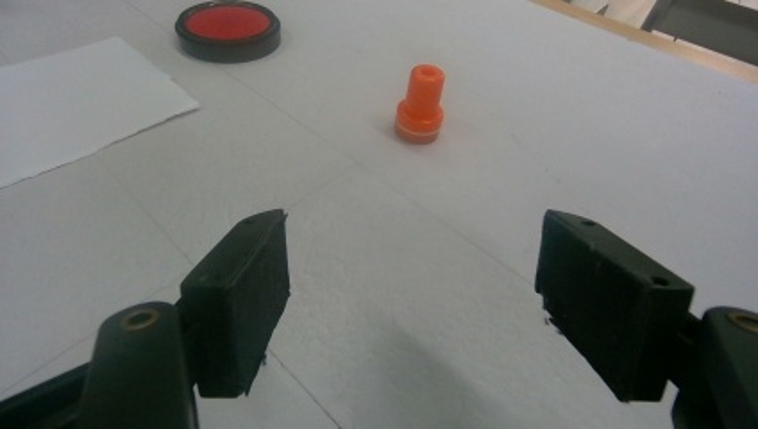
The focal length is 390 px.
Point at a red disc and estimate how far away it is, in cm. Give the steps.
Location: (222, 22)
Endpoints: (186, 23), (269, 23)
Size in the image = 269 − 186 = 83 px
Real size ≈ 5.4 cm
Depth = focal length × real size / size in the image = 390 × 5.4 / 83 = 25.4 cm
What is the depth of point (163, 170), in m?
0.186
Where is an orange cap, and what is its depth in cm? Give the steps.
Location: (419, 109)
Endpoints: (418, 142), (421, 65)
Size in the image = √((421 − 418)² + (142 − 65)²) = 77 px
Real size ≈ 4.0 cm
Depth = focal length × real size / size in the image = 390 × 4.0 / 77 = 20.3 cm
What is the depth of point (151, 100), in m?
0.221
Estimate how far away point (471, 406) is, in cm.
13.0
